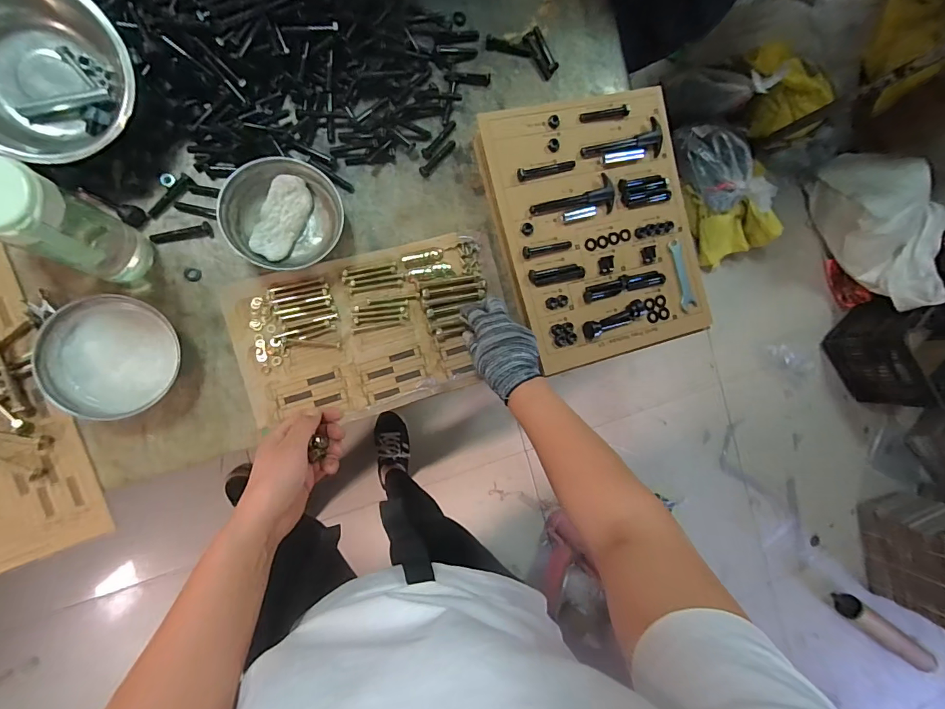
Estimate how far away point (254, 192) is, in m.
0.537
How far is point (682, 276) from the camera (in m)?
0.652
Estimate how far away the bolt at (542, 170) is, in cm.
62.5
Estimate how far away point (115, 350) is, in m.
0.491
